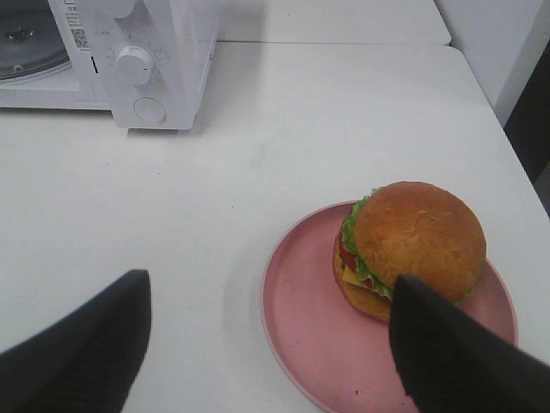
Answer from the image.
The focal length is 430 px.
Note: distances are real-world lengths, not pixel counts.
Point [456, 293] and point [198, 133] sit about 36.0 centimetres from each other.
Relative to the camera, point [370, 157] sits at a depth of 51.6 centimetres.
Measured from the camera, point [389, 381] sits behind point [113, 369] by 24.4 centimetres.
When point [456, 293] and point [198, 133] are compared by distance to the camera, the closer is point [456, 293].
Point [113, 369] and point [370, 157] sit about 45.7 centimetres from each other.
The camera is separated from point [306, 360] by 34.6 centimetres.
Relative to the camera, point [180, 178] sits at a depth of 49.4 centimetres.
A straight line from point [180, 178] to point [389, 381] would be 30.1 centimetres long.
